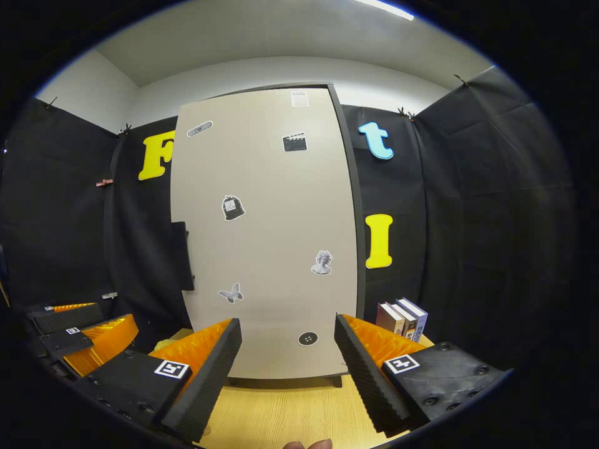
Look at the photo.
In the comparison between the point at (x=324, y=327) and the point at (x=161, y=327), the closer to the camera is the point at (x=324, y=327).
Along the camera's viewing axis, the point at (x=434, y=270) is 0.743 meters out.
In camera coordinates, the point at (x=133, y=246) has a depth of 0.699 meters.
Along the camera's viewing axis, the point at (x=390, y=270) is 0.802 meters out.
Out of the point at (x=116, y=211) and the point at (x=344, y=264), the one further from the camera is the point at (x=116, y=211).
